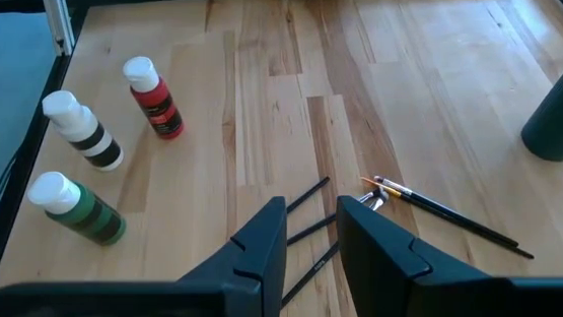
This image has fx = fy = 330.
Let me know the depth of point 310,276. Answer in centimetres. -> approximately 29.8 centimetres
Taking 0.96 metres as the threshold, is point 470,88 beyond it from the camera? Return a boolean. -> false
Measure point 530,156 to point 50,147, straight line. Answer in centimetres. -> approximately 54.1 centimetres
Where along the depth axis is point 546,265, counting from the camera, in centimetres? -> approximately 29.8 centimetres
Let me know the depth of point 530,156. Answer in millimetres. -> approximately 354 millimetres
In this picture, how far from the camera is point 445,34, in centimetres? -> approximately 45.5 centimetres
